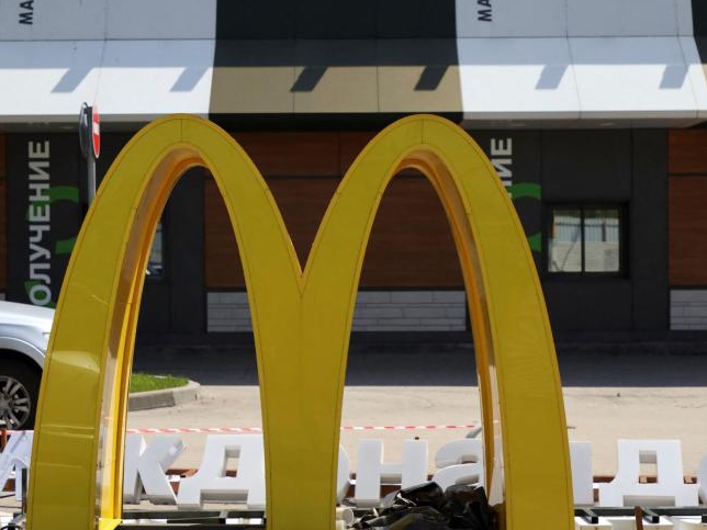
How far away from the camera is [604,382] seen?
17.7 meters

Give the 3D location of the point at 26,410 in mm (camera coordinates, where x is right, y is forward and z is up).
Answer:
(-3066, 12525, -1371)

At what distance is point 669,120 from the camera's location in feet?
67.4

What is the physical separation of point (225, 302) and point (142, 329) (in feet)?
4.78

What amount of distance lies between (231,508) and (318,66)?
41.3 ft

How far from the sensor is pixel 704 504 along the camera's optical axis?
30.2 ft

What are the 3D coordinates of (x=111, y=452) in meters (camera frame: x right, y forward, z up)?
(-1.37, 7.57, -1.06)

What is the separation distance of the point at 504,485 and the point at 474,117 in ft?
44.1

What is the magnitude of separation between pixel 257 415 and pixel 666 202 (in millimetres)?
9859

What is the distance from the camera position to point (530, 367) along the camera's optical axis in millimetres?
7044

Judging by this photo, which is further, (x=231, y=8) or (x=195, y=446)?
(x=231, y=8)

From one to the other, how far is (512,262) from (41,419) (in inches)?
102

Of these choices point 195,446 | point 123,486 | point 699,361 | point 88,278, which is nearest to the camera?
point 88,278

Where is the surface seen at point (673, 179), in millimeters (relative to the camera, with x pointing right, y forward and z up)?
(5190, 21993, 1388)

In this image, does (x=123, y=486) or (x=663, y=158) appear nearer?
(x=123, y=486)

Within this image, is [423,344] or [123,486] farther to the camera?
[423,344]

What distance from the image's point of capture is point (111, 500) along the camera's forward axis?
7.61 m

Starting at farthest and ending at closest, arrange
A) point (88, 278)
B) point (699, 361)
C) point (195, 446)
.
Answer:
point (699, 361) > point (195, 446) > point (88, 278)

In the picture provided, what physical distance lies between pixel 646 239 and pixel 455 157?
15362 mm

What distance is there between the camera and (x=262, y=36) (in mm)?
21371

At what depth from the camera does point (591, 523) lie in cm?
836

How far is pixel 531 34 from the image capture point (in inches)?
839

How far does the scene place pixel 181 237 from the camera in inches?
857
